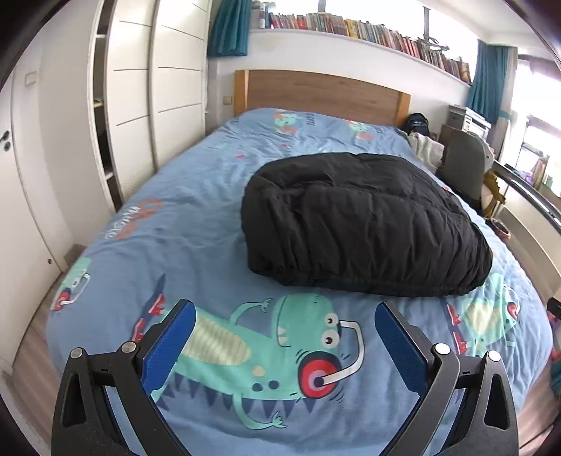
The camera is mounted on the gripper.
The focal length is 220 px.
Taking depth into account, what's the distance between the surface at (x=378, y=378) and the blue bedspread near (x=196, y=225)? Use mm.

491

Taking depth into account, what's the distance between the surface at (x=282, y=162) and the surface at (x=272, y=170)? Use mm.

44

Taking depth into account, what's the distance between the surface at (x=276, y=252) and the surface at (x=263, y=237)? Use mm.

31

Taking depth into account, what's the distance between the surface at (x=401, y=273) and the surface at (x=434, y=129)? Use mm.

2171

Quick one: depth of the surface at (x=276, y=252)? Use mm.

328

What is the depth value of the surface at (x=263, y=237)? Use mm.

336

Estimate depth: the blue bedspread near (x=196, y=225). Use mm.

492

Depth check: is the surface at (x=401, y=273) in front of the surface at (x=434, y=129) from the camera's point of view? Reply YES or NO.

YES

